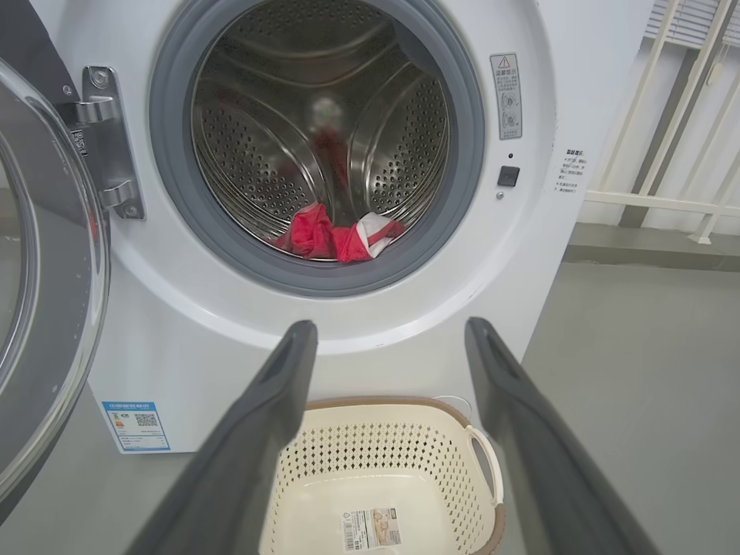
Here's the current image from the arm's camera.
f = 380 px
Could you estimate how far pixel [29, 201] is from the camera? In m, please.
Approximately 0.249 metres.
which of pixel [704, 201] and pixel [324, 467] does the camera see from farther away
I think pixel [704, 201].
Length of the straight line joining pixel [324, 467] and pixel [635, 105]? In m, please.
About 1.555 metres.
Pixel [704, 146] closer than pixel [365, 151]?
No.
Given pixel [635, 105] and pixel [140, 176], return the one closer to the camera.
Pixel [140, 176] is closest.
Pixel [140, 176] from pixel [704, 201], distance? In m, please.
About 2.010 metres apart.
